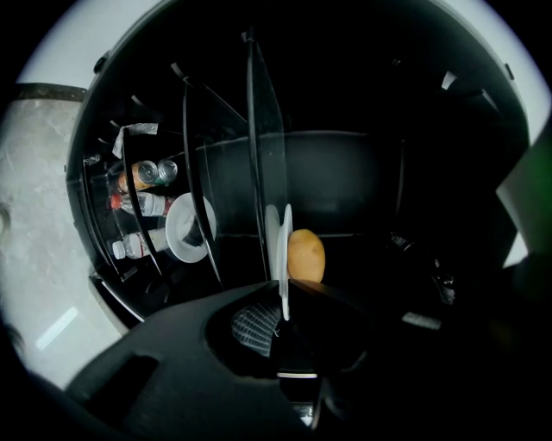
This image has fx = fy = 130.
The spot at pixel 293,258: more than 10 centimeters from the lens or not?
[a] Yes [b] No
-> a
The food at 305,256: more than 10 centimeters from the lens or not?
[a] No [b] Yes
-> b
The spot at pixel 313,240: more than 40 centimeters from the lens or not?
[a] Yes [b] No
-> b
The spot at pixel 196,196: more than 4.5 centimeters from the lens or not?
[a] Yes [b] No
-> a
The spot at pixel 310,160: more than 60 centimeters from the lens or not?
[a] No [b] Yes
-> a
